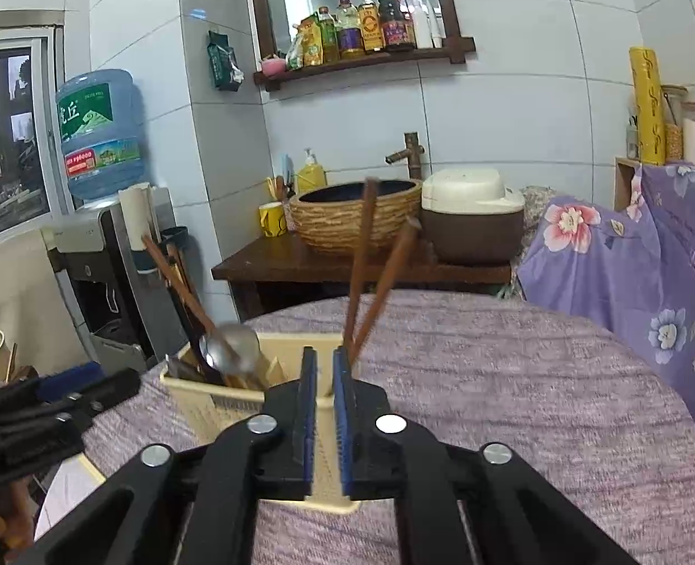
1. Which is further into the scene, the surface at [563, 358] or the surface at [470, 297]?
the surface at [470, 297]
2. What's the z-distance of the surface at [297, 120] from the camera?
114.2 centimeters
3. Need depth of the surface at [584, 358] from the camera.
37.3 centimeters
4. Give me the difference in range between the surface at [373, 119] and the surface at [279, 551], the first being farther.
85.0 centimeters
